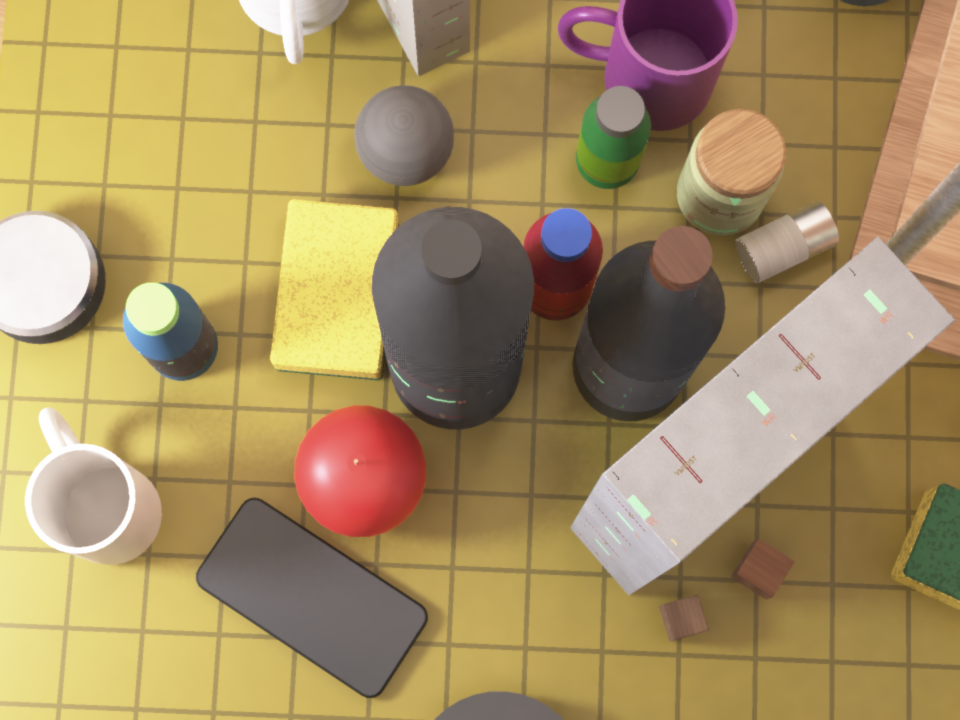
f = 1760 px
From the lens, the ball seen at [404, 135] is about 1.14 meters away.
The can seen at [47, 278] sits 1.15 meters from the camera.
As the crow flies, pixel [812, 82] to the cube seen at [683, 618] is 0.38 meters.
